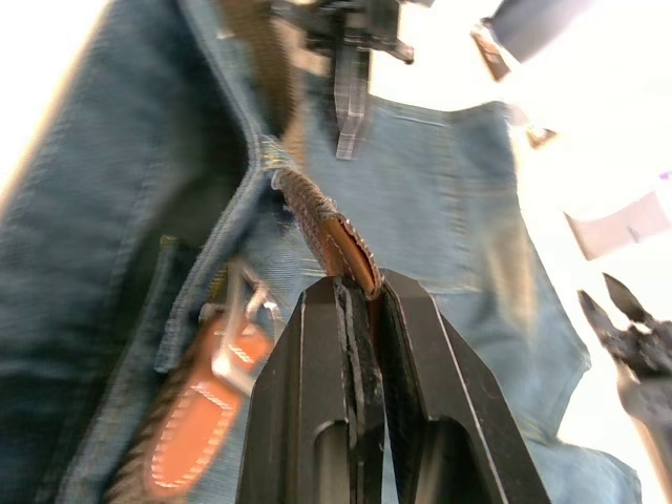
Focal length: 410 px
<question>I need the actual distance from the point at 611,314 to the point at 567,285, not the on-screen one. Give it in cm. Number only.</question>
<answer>8.8</answer>
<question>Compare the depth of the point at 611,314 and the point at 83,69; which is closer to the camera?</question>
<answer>point at 83,69</answer>
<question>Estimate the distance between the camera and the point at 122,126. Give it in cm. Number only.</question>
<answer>17.4</answer>
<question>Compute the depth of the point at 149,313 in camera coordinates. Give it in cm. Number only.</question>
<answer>15.0</answer>
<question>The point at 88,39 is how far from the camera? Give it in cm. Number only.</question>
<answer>18.4</answer>
